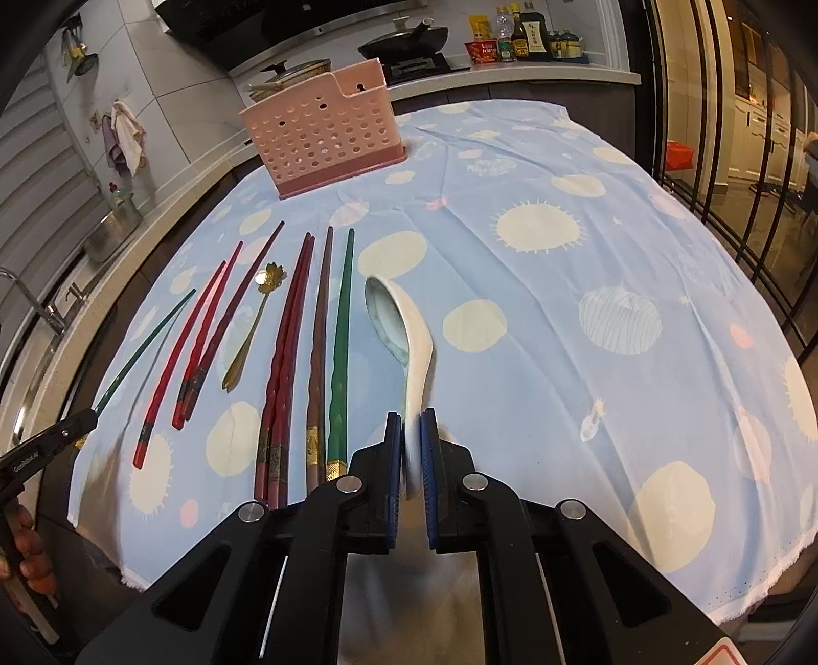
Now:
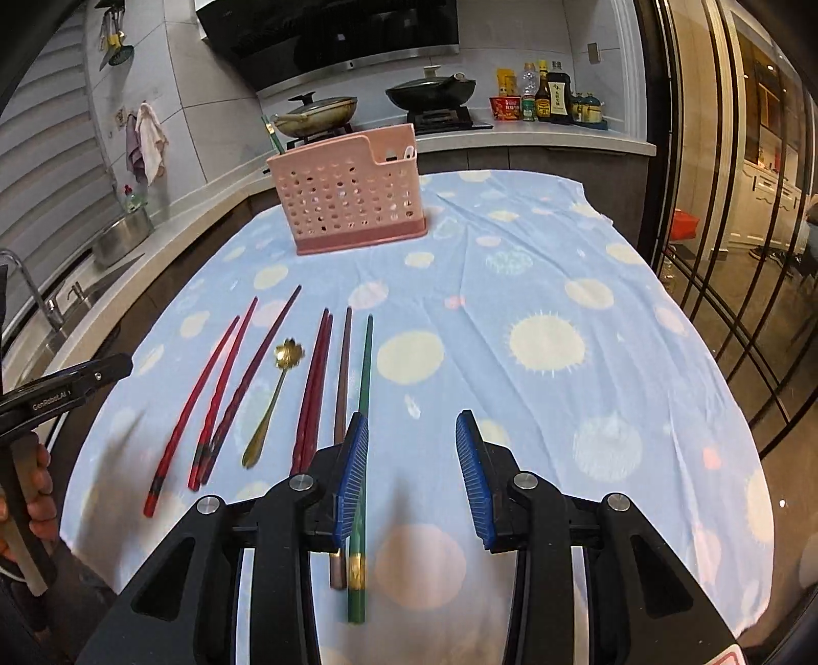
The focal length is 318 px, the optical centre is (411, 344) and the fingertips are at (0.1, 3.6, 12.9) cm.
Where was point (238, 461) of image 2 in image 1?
[218, 386]
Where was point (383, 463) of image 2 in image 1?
[365, 354]
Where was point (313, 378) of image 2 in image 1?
[293, 292]
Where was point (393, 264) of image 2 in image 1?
[374, 185]
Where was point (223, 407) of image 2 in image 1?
[207, 340]
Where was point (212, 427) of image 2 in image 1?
[197, 361]
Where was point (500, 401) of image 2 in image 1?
[491, 281]
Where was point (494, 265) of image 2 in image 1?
[476, 170]
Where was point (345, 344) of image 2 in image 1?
[326, 257]
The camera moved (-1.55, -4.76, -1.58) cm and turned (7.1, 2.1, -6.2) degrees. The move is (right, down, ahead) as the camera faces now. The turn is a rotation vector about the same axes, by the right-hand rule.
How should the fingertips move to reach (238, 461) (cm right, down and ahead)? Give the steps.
Match in image 1: (218, 386)
Lens distortion: too large to triangulate
Depth by eye ≈ 19.3 cm
Right of the camera ≈ -12.4 cm
Down from the camera ≈ 8.4 cm
From the fingertips = (right, down, depth) − fingertips = (-12.4, 8.4, 19.3) − (0.1, 3.6, 12.9) = (-12.5, 4.8, 6.4) cm
Would the fingertips close on that exact spot? no
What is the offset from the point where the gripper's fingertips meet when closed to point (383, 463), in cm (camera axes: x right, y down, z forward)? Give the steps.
Match in image 1: (365, 354)
Lens distortion: small
Without the rotation = (365, 354) rotated by (-7.1, -2.1, 6.2) degrees = (349, 388)
Shift in y = 388 − 463 = -75 px
Pixels from centre = 388 − 344 = 44 px
Depth = (focal length × move down − pixels from centre × move ahead) ÷ shift = (318 × (-4.76) − 44 × (-1.58)) ÷ (-75) = (-1513.68 − (-69.52)) ÷ (-75) = -1444.16 ÷ (-75) = 19.3 cm
Right of the camera ≈ -1.8 cm
Down from the camera ≈ 7.6 cm
From the fingertips = (right, down, depth) − fingertips = (-1.8, 7.6, 19.3) − (0.1, 3.6, 12.9) = (-1.9, 4.0, 6.4) cm
Would the fingertips close on that exact spot? no
